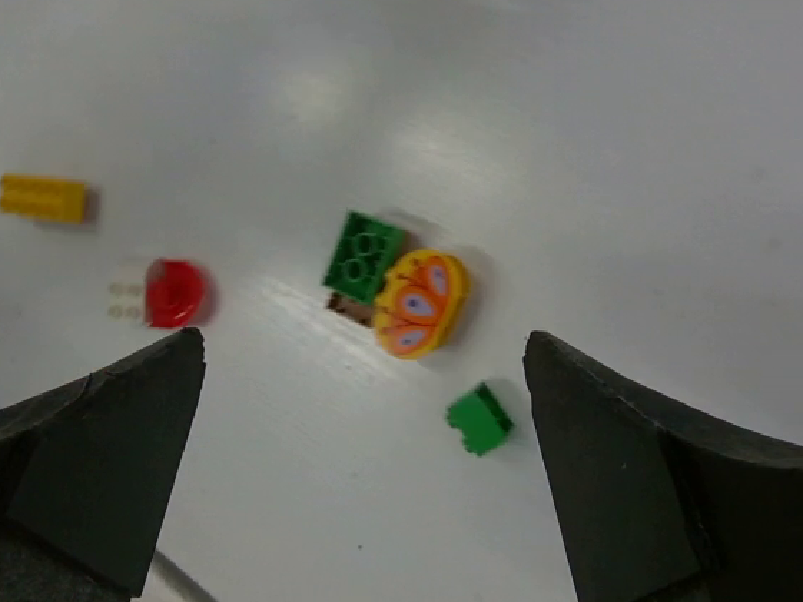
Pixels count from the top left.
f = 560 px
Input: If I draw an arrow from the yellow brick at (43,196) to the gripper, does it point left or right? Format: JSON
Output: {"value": "right"}
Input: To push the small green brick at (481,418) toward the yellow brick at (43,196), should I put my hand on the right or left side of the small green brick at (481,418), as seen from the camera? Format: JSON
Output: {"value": "right"}
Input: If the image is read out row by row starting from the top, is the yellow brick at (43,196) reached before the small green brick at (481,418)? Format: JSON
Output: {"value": "yes"}
